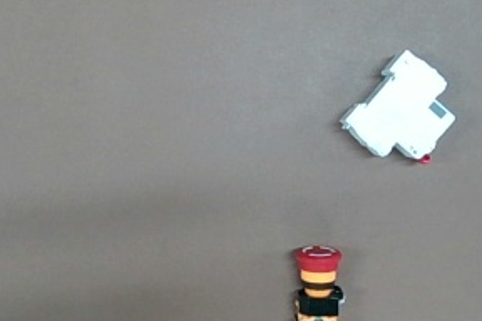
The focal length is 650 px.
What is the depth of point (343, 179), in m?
0.551
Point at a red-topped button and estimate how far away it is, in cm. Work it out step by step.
Location: (315, 259)
Edge pixels: (297, 259), (340, 259)
Span in pixels = 340 - 297 = 43 px
Physical span ~ 3.6 cm
Distance from the camera = focal length * physical span / span in pixels = 650 * 3.6 / 43 = 54.4 cm
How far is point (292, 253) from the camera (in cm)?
56.1
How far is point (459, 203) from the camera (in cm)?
55.2
